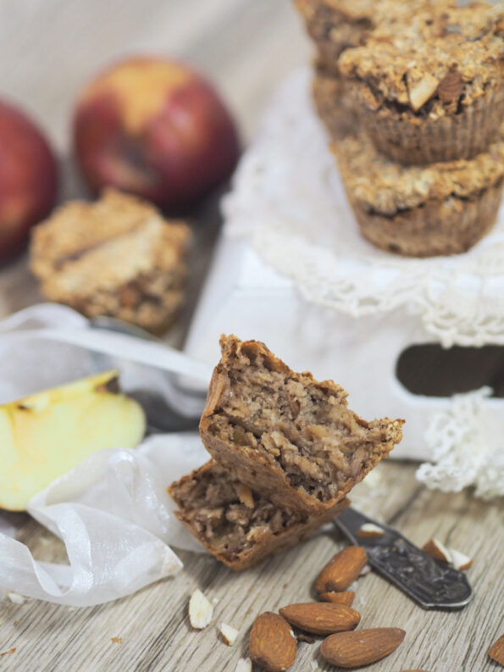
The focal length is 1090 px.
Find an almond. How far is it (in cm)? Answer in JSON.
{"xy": [321, 617], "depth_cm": 30.7}
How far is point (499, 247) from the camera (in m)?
0.35
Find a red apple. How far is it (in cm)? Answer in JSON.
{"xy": [155, 133], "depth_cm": 45.8}
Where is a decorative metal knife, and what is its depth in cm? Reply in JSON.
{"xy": [407, 564], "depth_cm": 32.7}
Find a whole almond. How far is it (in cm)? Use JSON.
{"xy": [361, 646], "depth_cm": 30.0}
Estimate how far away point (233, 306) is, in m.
0.36
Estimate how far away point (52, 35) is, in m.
0.57
